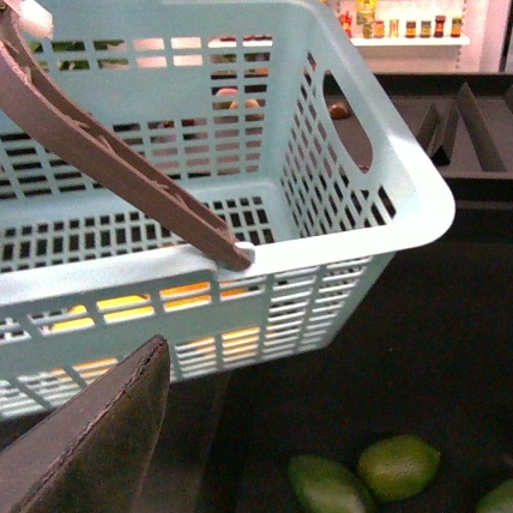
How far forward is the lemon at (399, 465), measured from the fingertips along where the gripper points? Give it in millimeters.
That'd be 213 millimeters.
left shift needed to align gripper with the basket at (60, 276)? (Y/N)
Y.
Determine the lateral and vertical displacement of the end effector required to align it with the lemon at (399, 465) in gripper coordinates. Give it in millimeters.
Move 61 millimeters right and 336 millimeters down.
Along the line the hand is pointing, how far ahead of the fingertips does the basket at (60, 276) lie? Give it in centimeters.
That'd be 8.0 centimeters.
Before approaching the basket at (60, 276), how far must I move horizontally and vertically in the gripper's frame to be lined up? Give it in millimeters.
You'd move 113 millimeters left and 33 millimeters down.
